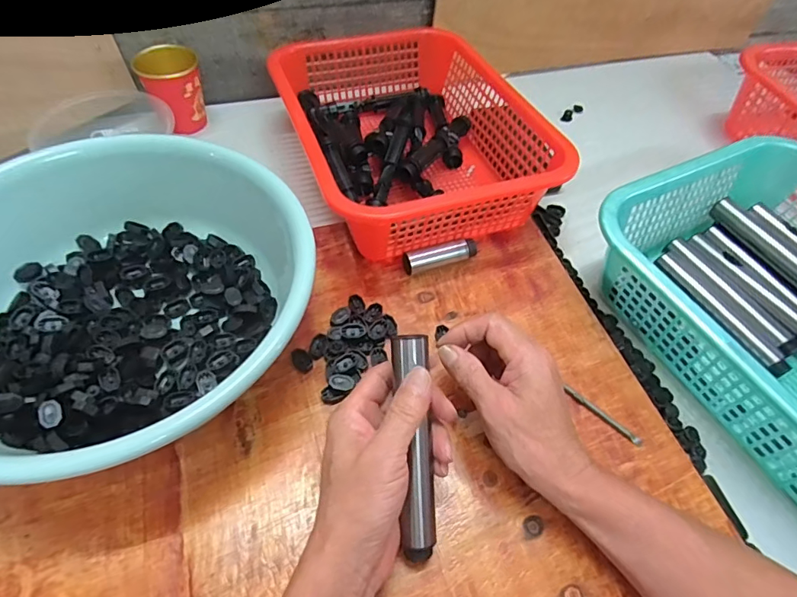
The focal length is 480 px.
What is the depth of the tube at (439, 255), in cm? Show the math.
Edge pixels: (403, 265), (477, 246)
Physical size ≈ 7.7 cm
Size in the image = √((477 - 403)² + (265 - 246)²) = 76 px
Depth = focal length · physical size / size in the image = 480 · 7.7 / 76 = 48.6 cm
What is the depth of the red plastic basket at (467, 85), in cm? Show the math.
Edge pixels: (388, 33), (477, 239)
Physical size ≈ 25.8 cm
Size in the image = √((477 - 388)² + (239 - 33)²) = 224 px
Depth = focal length · physical size / size in the image = 480 · 25.8 / 224 = 55.3 cm
